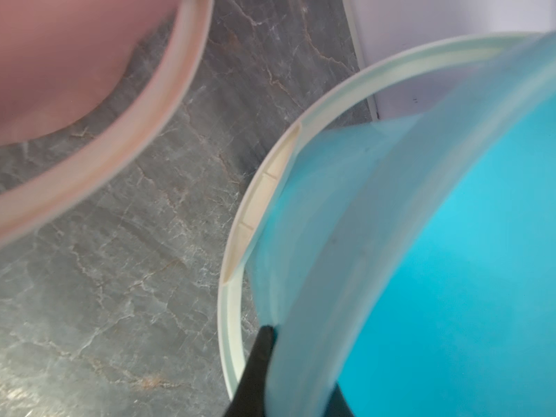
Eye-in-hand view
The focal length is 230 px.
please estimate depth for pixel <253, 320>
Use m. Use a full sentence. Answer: The estimated depth of pixel <253, 320> from the camera is 0.254 meters.
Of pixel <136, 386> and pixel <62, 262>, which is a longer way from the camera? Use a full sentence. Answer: Out of pixel <136, 386> and pixel <62, 262>, the one further from the camera is pixel <136, 386>.
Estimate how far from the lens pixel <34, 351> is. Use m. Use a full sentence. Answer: Pixel <34, 351> is at a depth of 0.162 meters.
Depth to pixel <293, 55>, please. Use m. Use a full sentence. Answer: The distance between the lens and pixel <293, 55> is 0.238 meters.
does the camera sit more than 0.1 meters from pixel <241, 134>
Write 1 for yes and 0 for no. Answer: 1
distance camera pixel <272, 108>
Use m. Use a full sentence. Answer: The image puts pixel <272, 108> at a depth of 0.233 meters.
